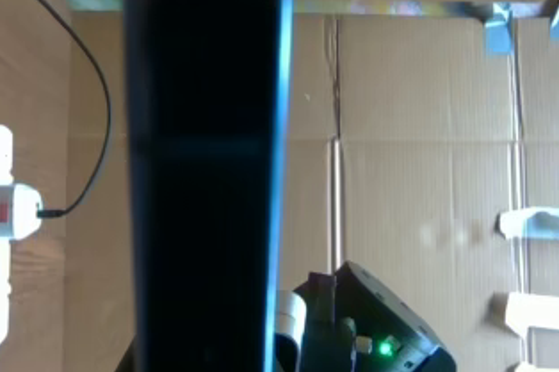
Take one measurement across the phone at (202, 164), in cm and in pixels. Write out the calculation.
True span: about 1.4 cm
Opposite edges: (130, 164), (282, 164)
Apparent span = 282 - 130 = 152 px
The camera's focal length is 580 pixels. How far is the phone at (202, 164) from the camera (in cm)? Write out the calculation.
Depth = focal length * true span / apparent span = 580 * 1.4 / 152 = 5.3 cm
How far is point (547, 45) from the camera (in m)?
0.968
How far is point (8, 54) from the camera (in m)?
0.652
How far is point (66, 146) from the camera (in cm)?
93.4
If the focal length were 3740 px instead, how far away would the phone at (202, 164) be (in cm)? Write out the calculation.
Depth = focal length * true span / apparent span = 3740 * 1.4 / 152 = 34.4 cm
